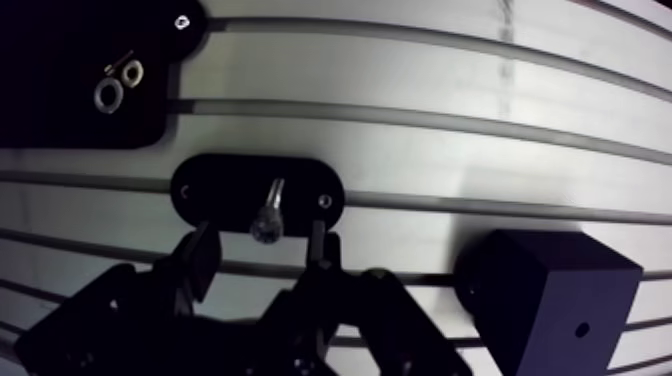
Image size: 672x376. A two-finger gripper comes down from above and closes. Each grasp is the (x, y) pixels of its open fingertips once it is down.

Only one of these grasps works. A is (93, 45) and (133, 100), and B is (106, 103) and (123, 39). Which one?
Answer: A

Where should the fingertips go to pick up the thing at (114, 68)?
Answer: [[99, 47], [133, 90]]

